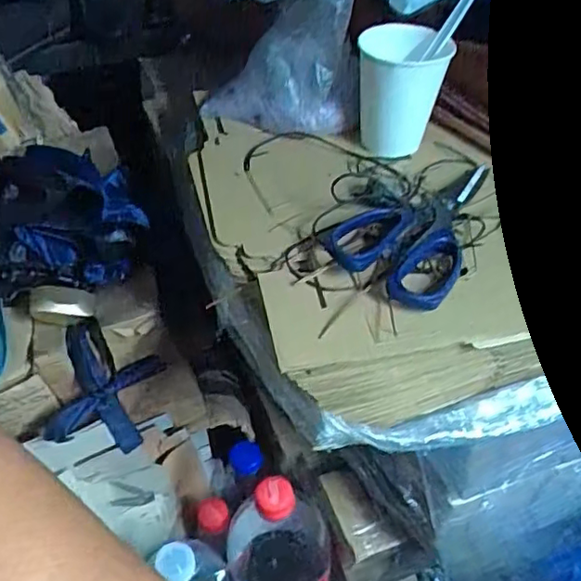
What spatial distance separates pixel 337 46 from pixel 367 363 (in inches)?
10.20

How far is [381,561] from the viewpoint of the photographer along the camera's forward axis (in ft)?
1.874

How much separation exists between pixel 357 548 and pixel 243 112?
398 mm

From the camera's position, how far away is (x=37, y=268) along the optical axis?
1.729 ft

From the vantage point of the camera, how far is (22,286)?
1.776 feet

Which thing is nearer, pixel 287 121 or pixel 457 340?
pixel 457 340

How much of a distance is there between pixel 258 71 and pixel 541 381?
0.340m

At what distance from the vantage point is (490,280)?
0.413 meters

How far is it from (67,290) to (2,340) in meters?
0.075

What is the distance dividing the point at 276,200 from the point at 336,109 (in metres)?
0.111

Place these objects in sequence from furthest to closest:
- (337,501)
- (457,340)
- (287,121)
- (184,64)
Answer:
(184,64) → (337,501) → (287,121) → (457,340)

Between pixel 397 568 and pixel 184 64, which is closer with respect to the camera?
pixel 397 568

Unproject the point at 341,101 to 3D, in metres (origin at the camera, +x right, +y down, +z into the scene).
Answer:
(0.042, -0.158, 0.517)

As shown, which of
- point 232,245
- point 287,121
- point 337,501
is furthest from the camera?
point 337,501

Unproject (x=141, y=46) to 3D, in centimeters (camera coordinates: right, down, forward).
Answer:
(-17.8, -29.1, 73.9)

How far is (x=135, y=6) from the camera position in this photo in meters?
0.716

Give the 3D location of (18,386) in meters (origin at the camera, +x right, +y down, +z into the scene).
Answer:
(-0.222, 0.078, 0.505)

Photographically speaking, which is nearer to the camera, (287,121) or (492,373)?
(492,373)

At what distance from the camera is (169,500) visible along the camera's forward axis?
1.965ft

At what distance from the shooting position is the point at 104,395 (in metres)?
0.523

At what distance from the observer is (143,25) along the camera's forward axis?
2.369 feet

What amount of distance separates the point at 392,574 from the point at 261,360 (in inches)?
12.71

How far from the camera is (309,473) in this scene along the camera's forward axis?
1.971 ft
